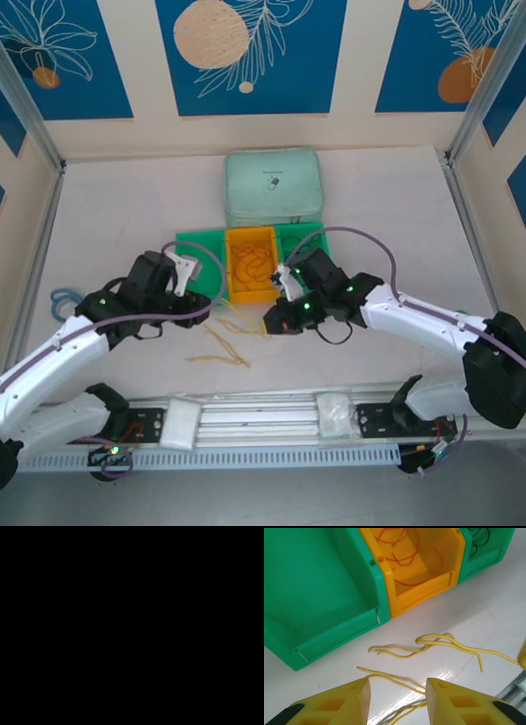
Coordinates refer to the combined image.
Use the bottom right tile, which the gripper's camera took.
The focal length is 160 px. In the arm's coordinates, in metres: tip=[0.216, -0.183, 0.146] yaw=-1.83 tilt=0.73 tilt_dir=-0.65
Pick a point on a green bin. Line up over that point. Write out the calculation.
Green bin: pixel (338, 639)
Spot straight below the gripper: (367, 673)
Error right in the picture ~ -0.037 m
Error up in the picture ~ 0.039 m
Picture right, in the arm's axes = (cos(yaw), sin(yaw)) = (cos(-1.83), sin(-1.83)) = (-0.256, -0.967)
Picture up, in the arm's axes = (-sin(yaw), cos(yaw)) = (0.967, -0.256)
Move = error right * picture right + error up * picture up = -0.037 * (-0.256, -0.967) + 0.039 * (0.967, -0.256) = (0.047, 0.026) m
New position = tip + move = (0.216, -0.183) + (0.047, 0.026) = (0.263, -0.157) m
Length of the move = sqrt(0.047**2 + 0.026**2) = 0.054 m
Lined up before the move (within 0.02 m)? 0.054 >= 0.02, so no
